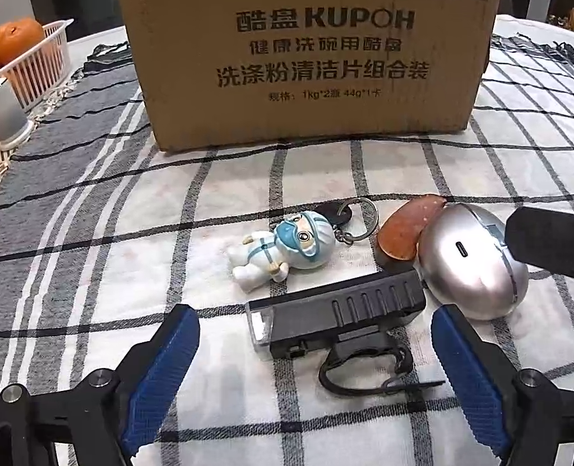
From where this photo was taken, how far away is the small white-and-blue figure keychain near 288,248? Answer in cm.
15.2 centimeters.
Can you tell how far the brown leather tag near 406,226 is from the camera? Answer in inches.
6.6 inches.
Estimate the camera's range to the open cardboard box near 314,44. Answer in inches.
6.9 inches.
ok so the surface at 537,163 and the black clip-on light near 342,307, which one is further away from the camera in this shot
The surface at 537,163.
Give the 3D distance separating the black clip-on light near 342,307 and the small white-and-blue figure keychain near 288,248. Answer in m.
0.038 meters.
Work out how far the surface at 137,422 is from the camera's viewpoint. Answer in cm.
6.7 centimeters.
